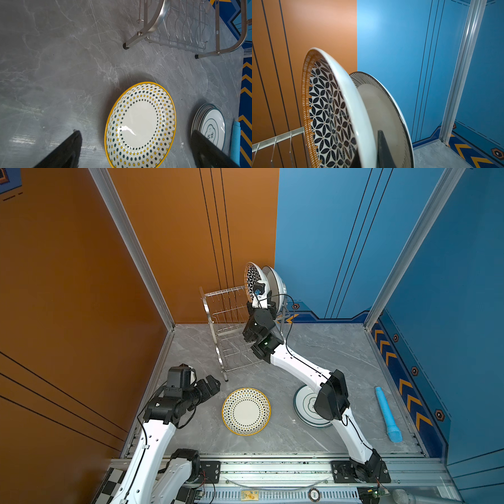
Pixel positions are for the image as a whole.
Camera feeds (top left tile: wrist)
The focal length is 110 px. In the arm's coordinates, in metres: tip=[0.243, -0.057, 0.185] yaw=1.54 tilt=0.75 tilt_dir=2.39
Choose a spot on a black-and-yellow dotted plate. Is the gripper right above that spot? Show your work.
Black-and-yellow dotted plate: at (140, 127)
Spot straight below the gripper: (92, 103)
Error right in the image ≈ 0.119 m
Error up in the image ≈ -0.067 m
Image right, in the arm's axes = (cos(yaw), sin(yaw)) = (cos(1.54), sin(1.54)) = (0.031, 1.000)
Image up, in the arm's axes = (-sin(yaw), cos(yaw)) = (-1.000, 0.031)
Move = error right × image right + error up × image up = 0.119 × (0.031, 1.000) + (-0.067) × (-1.000, 0.031) = (0.071, 0.117) m
Goal = tip + move = (0.243, -0.057) + (0.071, 0.117) = (0.314, 0.060) m
Length of the move = √(0.071² + 0.117²) = 0.137 m
Lined up (within 0.02 m)? 0.137 ≥ 0.02, so no
